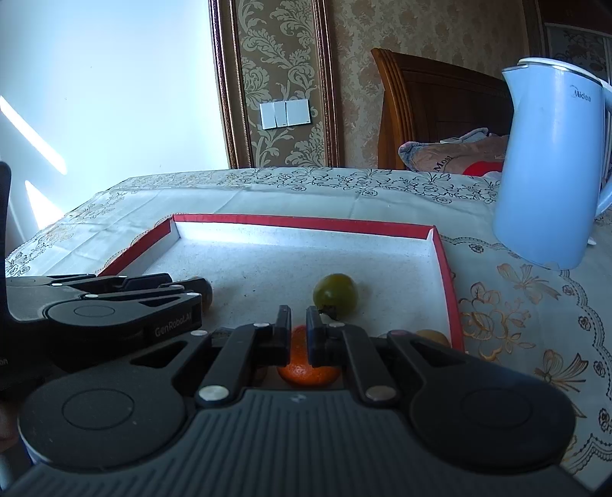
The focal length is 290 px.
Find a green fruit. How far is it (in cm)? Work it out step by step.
Pixel: (334, 296)
Edges: (323, 278), (349, 313)
Size in pixels = √((349 − 323)² + (313 − 278)²) = 44 px
Physical size ≈ 3.3 cm
Distance = focal length × physical size ÷ size in pixels = 290 × 3.3 ÷ 44 = 21.8 cm
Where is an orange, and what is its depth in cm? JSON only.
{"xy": [298, 371], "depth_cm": 15.3}
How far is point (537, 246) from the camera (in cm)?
23.8
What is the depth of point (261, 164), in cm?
94.8
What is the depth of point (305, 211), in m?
0.405
